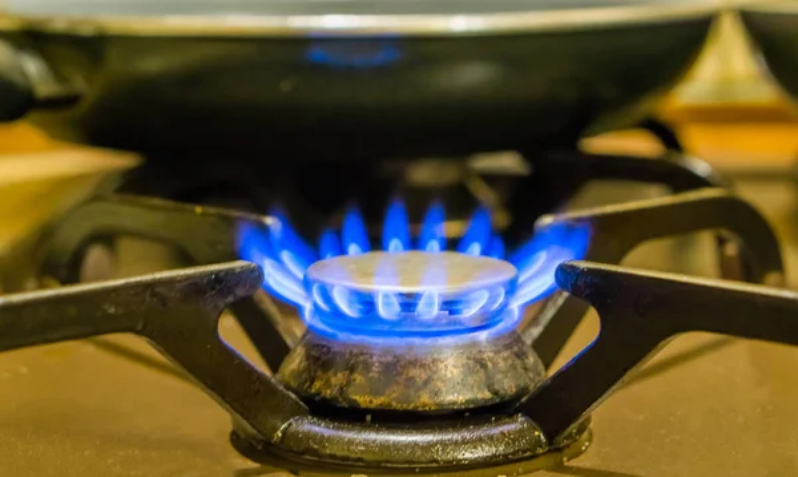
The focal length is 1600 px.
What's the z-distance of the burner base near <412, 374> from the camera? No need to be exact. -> That's 45 centimetres.
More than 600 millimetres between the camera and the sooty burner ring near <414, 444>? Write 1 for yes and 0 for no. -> 0
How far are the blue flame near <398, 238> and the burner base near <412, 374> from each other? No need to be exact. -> About 13 centimetres.
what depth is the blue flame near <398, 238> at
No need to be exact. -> Around 58 centimetres.
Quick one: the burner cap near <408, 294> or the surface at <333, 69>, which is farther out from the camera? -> It would be the surface at <333, 69>.
